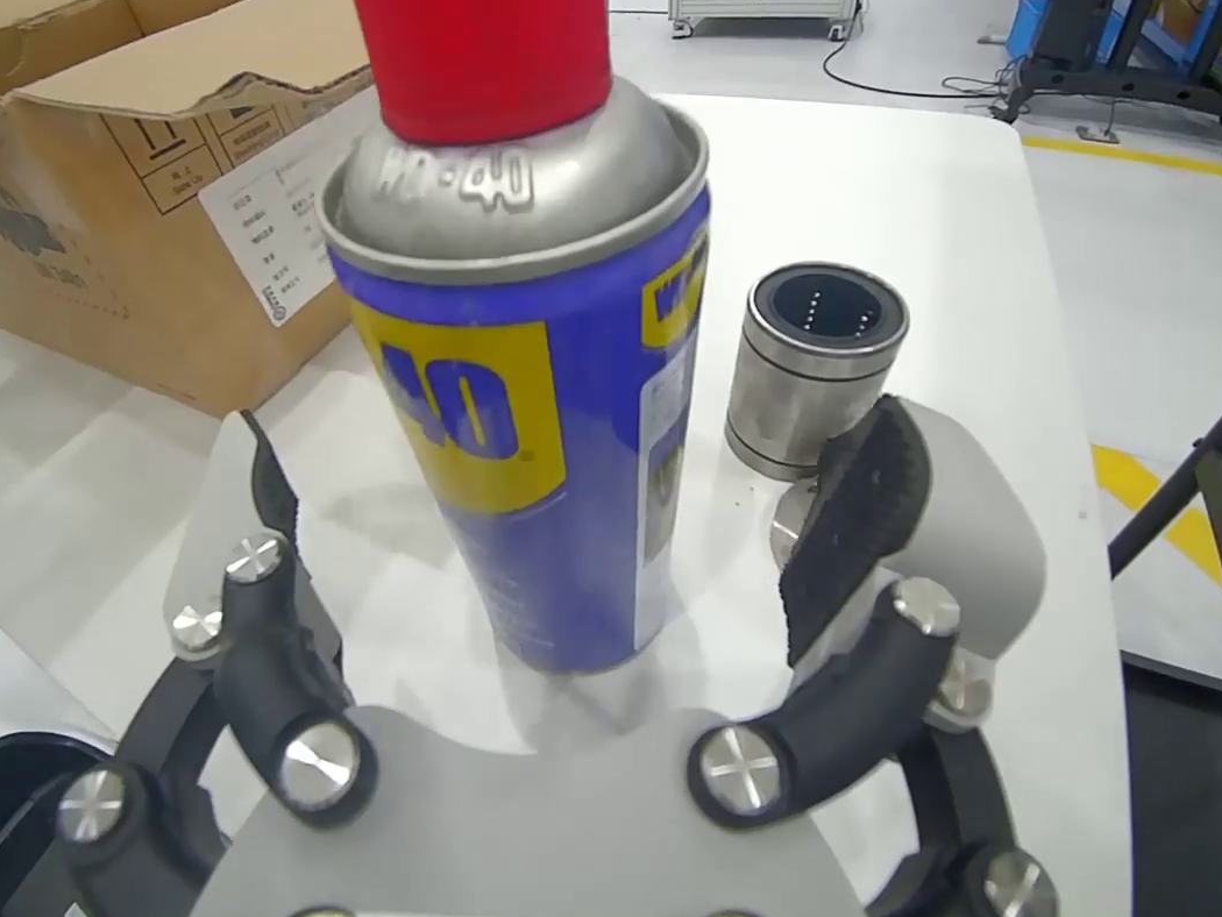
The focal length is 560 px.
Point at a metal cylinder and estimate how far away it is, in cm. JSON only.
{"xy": [812, 364], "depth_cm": 17.8}
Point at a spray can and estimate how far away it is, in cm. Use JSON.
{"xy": [528, 376], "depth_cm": 8.3}
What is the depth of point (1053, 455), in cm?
21.0
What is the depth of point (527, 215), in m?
0.071
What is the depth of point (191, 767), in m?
0.075
